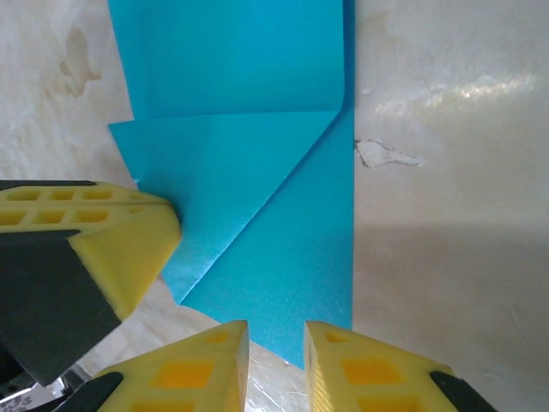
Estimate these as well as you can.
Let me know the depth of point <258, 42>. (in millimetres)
Estimated at 93 millimeters.
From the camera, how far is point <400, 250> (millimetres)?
It's roughly 88 millimeters from the lens.
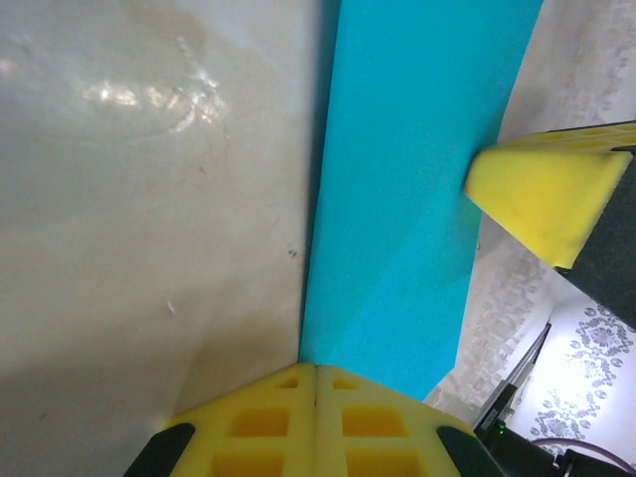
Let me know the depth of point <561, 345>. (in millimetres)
Estimated at 630 millimeters.
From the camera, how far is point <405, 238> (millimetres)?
It's roughly 107 millimeters from the lens.
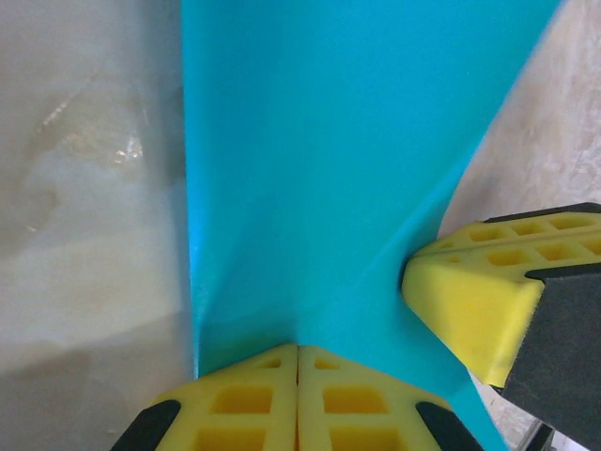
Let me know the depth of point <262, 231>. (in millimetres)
Estimated at 78 millimeters.
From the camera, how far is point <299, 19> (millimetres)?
It's roughly 70 millimeters from the lens.
